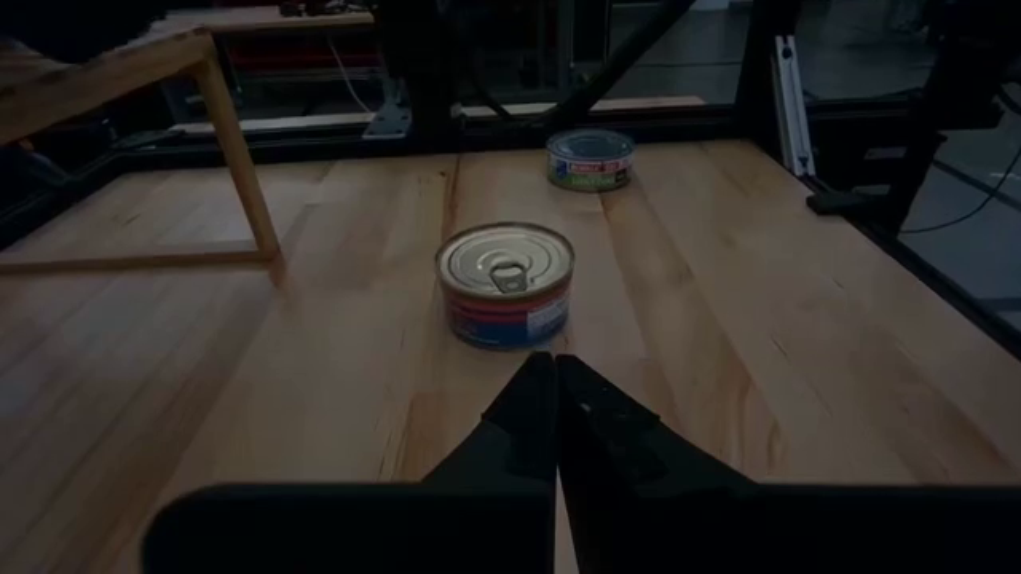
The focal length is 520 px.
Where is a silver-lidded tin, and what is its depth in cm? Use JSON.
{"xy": [504, 262], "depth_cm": 30.9}
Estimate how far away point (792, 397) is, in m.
0.269
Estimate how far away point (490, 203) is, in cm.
47.7
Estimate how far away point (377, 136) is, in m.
0.587
